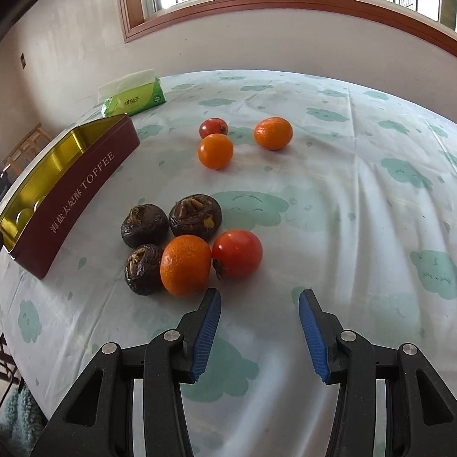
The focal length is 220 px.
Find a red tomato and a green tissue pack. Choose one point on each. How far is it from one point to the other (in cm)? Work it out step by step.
Red tomato: pixel (237, 249), depth ≈ 12.5 cm
Green tissue pack: pixel (135, 92), depth ≈ 30.1 cm
Difference across the image ≈ 36.9 cm
Depth difference = 30.1 - 12.5 = 17.6 cm
Distance = √(difference across the image² + depth difference²) = √(36.9² + 17.6²) = 40.9 cm
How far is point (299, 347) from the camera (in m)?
0.114
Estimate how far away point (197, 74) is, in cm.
47.8
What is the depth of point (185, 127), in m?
0.267
